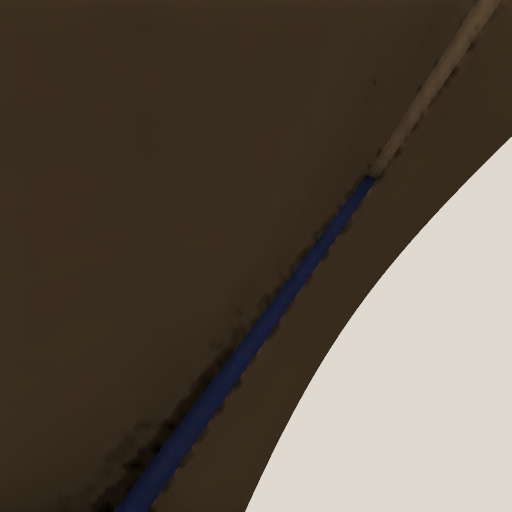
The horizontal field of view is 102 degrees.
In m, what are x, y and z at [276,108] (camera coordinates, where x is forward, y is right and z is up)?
(0.130, 0.013, 0.094)

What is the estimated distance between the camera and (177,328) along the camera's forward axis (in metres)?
0.20

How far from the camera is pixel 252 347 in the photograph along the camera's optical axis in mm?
877

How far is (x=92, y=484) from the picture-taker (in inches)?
10.62

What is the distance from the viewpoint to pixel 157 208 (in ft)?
0.32

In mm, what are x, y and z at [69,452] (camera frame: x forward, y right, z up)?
(165, -151, -159)

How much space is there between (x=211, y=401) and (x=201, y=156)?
2.980 ft

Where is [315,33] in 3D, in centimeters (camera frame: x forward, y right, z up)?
(12.0, 3.5, 13.0)

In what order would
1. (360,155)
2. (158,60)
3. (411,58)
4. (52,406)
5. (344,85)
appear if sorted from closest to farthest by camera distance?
(158,60), (52,406), (344,85), (411,58), (360,155)

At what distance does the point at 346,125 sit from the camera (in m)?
0.29

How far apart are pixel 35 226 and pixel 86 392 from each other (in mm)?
133

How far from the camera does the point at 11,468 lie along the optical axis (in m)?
0.12

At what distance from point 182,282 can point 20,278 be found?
9.4 cm

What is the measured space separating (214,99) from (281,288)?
97.9 cm

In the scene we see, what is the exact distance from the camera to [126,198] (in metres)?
0.08

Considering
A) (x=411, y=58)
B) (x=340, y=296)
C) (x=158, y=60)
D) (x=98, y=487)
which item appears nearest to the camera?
(x=340, y=296)

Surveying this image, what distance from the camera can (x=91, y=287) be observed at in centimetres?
9.2

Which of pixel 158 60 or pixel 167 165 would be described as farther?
pixel 167 165

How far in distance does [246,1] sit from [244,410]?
0.434 feet

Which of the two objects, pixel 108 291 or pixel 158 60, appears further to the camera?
pixel 108 291

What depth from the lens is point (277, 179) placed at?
197 mm

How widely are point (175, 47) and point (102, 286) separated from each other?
10.0 centimetres

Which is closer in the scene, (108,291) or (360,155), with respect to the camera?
(108,291)
